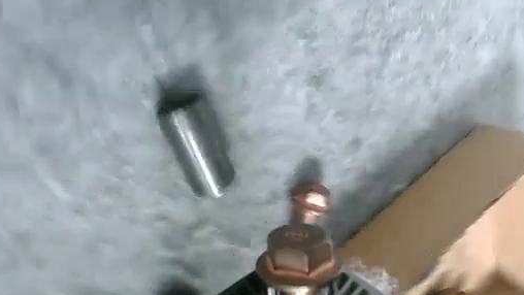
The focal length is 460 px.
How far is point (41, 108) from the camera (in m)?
0.143
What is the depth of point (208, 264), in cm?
20.1
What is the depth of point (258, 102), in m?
0.188
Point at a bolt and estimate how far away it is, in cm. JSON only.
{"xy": [298, 264], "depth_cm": 10.7}
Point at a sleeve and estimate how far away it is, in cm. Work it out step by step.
Pixel: (195, 144)
Edges: (169, 76), (221, 194)
Size in pixels = sqrt((221 - 169)^2 + (194 - 76)^2) = 129 px
True size ≈ 4.6 cm
Depth = focal length * true size / size in pixels = 460 * 4.6 / 129 = 16.4 cm
